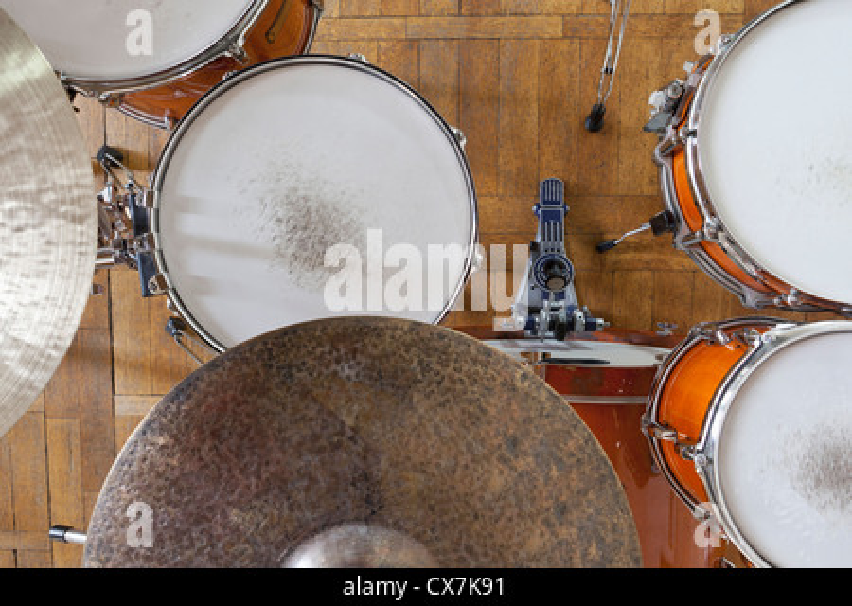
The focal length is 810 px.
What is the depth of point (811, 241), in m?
0.913
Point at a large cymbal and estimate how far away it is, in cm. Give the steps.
Location: (360, 463)
Endpoints: (118, 463), (610, 466)
Size in pixels = sqrt((610 - 118)^2 + (466 - 463)^2) = 492 px
True size: about 40.7 cm
Depth = focal length * true size / size in pixels = 810 * 40.7 / 492 = 67.0 cm
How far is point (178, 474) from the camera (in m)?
0.667
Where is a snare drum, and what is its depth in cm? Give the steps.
Location: (311, 203)
Endpoints: (152, 226), (470, 180)
Size in pixels = sqrt((470 - 152)^2 + (226 - 180)^2) = 321 px
True size: about 36.5 cm
Depth = focal length * true size / size in pixels = 810 * 36.5 / 321 = 92.1 cm
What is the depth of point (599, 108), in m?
1.211
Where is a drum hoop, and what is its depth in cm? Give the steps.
Location: (273, 67)
Endpoints: (152, 184), (462, 158)
Size in pixels = sqrt((462 - 152)^2 + (184 - 158)^2) = 311 px
True size: about 35.3 cm
Depth = focal length * true size / size in pixels = 810 * 35.3 / 311 = 91.9 cm
